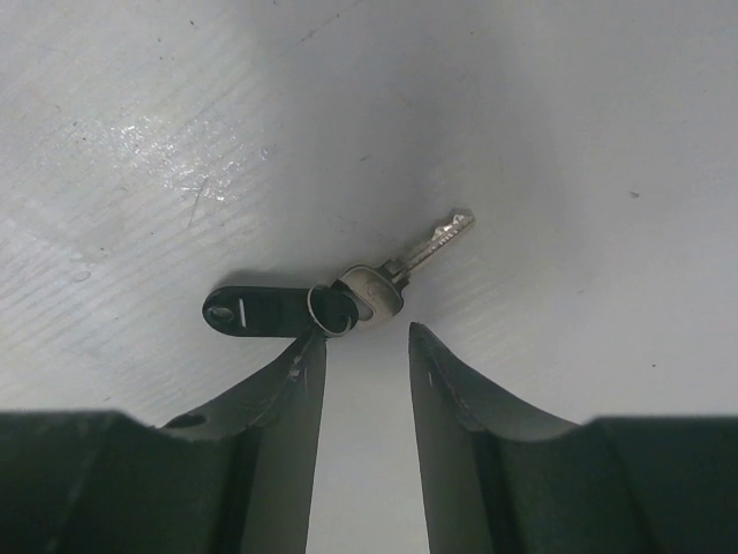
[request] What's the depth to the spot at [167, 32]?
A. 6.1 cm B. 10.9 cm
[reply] B.
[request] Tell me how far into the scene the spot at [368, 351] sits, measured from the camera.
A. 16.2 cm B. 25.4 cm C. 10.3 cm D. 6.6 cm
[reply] A.
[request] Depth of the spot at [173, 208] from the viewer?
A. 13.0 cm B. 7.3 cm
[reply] A.
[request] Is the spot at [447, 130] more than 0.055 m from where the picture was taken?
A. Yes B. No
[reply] A.
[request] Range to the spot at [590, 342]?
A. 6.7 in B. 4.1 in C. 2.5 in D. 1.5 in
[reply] A.
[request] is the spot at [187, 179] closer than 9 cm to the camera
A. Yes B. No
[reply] B.
